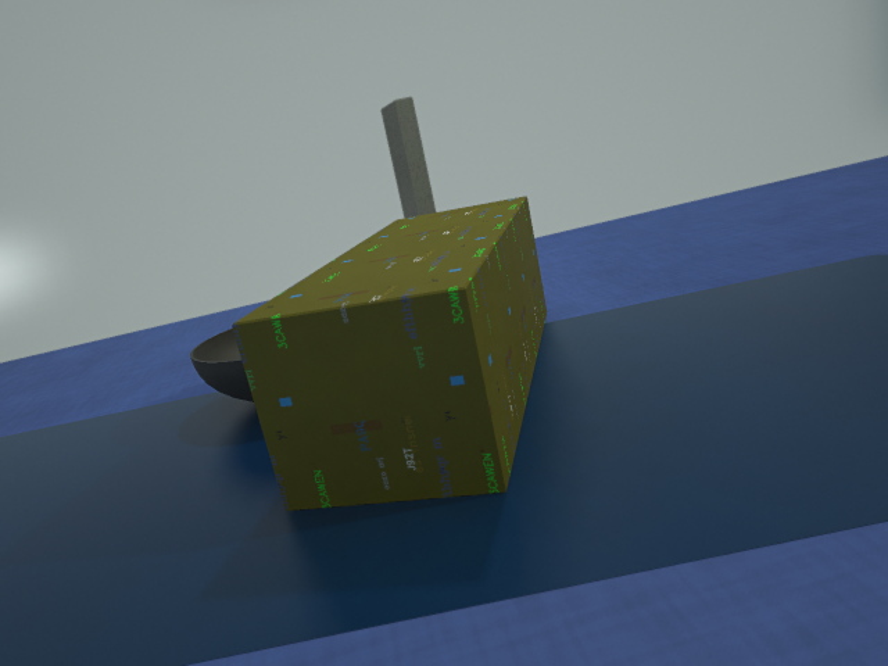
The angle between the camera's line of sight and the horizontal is 15°.
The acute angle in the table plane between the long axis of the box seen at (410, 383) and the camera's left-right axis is 79°.
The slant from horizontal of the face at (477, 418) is 90°.
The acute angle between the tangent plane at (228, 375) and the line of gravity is 12°.
